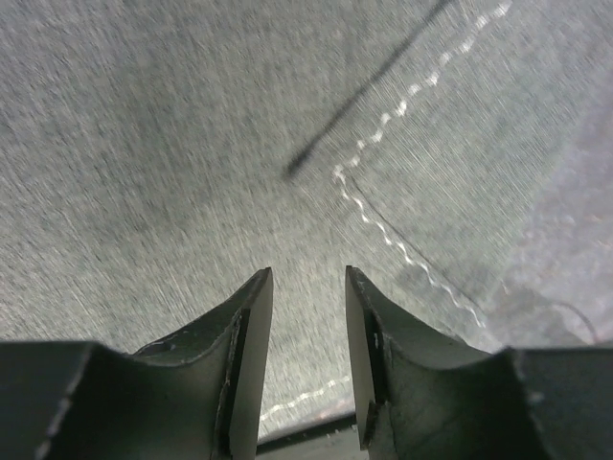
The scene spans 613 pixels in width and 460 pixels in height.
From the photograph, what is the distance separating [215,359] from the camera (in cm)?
6.6

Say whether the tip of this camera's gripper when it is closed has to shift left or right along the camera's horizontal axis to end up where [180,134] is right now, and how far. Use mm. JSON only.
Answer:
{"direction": "left", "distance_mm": 51}

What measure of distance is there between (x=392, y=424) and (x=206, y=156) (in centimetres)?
12.7

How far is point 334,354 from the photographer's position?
0.828 feet

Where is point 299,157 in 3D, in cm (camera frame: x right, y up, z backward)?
(-0.6, 3.4, -17.4)

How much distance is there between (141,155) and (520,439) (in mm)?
151

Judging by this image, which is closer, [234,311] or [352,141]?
[234,311]

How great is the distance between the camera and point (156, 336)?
0.624 ft

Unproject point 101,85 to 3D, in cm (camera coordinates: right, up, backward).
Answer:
(-7.4, 5.1, -13.1)

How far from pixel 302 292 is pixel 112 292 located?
0.097 metres

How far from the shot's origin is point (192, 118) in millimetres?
148

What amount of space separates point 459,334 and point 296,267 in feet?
0.573

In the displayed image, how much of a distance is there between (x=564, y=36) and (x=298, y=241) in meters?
0.185

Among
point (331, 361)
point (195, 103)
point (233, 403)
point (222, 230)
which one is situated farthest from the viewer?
point (331, 361)

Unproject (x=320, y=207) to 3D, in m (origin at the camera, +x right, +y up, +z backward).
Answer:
(0.004, 0.012, -0.191)

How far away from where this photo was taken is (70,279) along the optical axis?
0.159 metres

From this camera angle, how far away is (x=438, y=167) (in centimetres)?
21.2

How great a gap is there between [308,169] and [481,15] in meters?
0.110

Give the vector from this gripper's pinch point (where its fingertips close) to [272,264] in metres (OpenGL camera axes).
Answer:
(-0.019, 0.001, -0.048)

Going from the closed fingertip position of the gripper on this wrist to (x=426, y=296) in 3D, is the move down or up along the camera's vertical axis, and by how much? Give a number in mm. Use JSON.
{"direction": "down", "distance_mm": 27}

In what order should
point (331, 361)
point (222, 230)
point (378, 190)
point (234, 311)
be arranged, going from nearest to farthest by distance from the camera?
1. point (234, 311)
2. point (222, 230)
3. point (378, 190)
4. point (331, 361)

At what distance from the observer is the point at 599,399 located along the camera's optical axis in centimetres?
3.0

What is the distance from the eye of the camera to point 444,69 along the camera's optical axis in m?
0.183

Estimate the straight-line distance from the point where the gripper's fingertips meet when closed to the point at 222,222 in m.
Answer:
0.052

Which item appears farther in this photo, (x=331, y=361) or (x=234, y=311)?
(x=331, y=361)

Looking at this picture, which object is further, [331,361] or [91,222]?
[331,361]

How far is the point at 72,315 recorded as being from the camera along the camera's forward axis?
16.7cm
